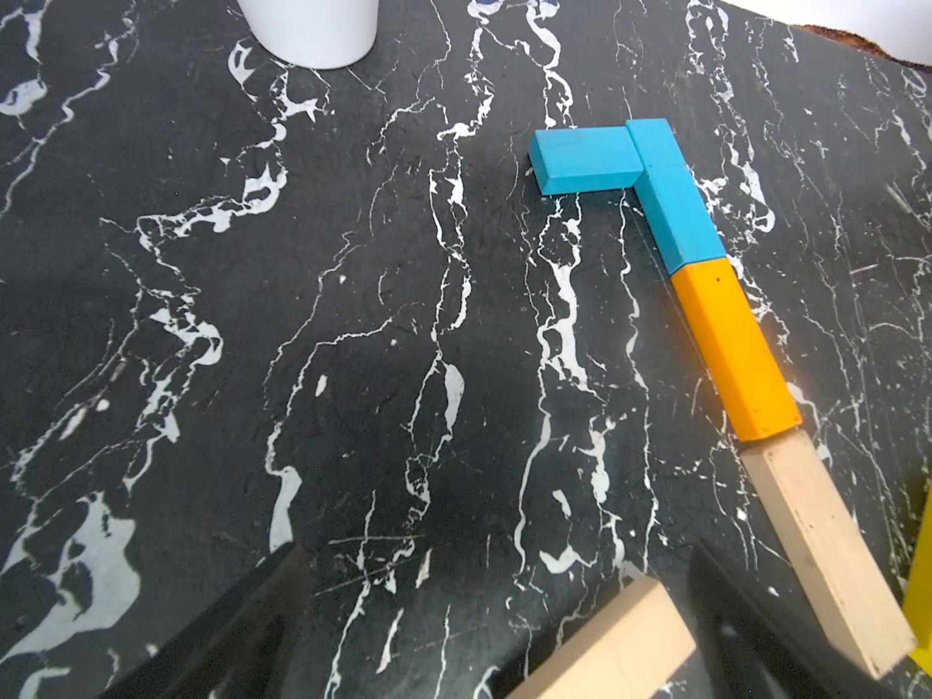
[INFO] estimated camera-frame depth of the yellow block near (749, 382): 18.7 cm
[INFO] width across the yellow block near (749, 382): 3.0 cm
